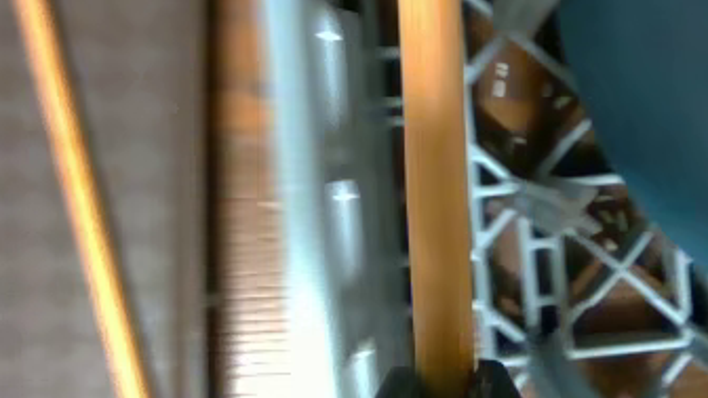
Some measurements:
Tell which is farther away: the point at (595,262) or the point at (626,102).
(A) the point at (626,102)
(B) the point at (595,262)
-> B
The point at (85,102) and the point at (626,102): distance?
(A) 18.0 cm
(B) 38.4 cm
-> A
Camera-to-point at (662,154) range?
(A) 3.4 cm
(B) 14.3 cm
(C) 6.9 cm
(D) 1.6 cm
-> B
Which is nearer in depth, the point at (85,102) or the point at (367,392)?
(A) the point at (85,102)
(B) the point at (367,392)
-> B
